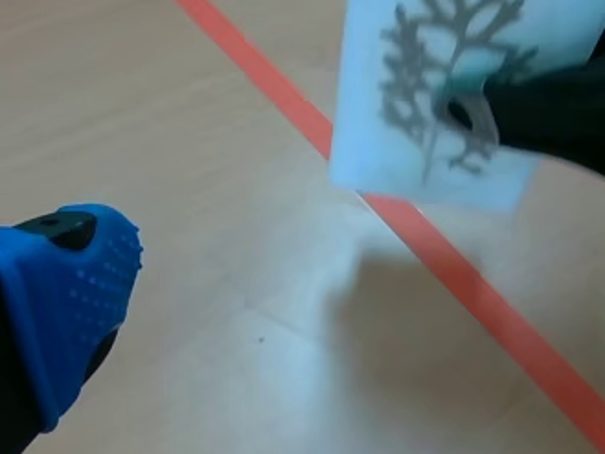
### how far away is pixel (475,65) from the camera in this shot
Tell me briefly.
That's 0.28 meters.

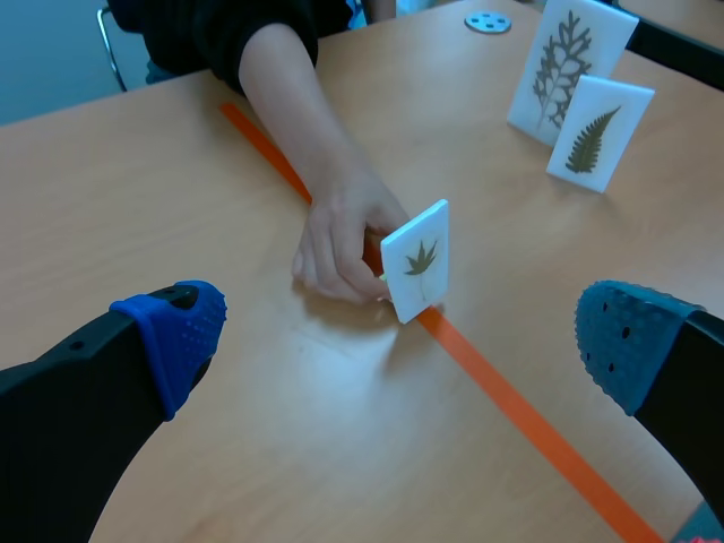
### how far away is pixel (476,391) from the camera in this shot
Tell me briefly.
That's 0.32 meters.

